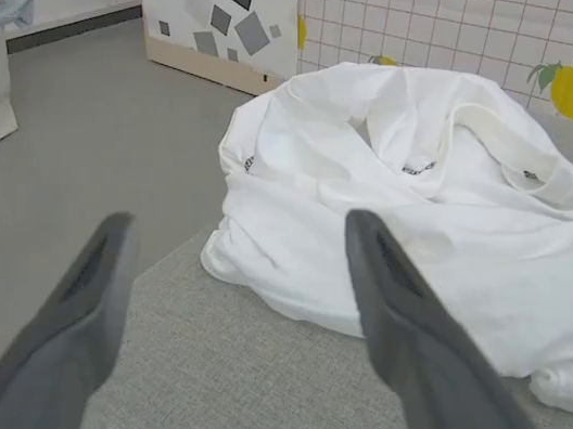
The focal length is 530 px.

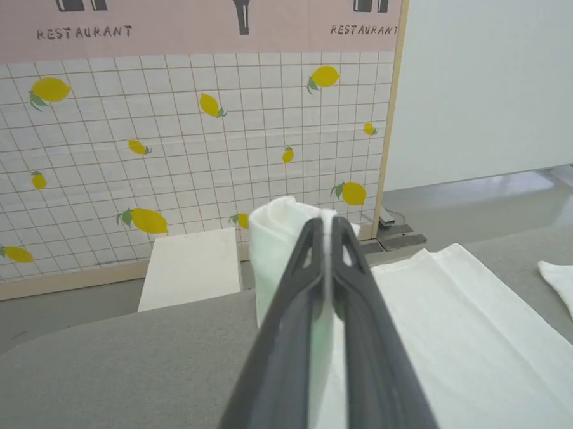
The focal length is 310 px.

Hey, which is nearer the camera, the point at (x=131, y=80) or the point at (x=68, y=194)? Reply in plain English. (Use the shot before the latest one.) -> the point at (x=68, y=194)
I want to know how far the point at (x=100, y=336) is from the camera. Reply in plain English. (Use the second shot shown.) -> Maybe 42.4 cm.
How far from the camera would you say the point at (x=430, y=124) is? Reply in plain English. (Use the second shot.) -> 110.5 cm, roughly.
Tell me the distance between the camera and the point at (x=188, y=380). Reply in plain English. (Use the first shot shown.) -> Its depth is about 26.2 cm.
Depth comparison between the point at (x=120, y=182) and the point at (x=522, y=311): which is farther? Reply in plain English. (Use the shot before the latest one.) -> It would be the point at (x=120, y=182).
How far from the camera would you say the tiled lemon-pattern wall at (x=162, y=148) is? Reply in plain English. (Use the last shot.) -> I'd estimate 79.2 cm.
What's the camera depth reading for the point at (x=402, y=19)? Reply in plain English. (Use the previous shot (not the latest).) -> The camera is 109.1 cm from the point at (x=402, y=19).
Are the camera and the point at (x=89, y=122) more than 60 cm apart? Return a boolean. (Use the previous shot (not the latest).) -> true
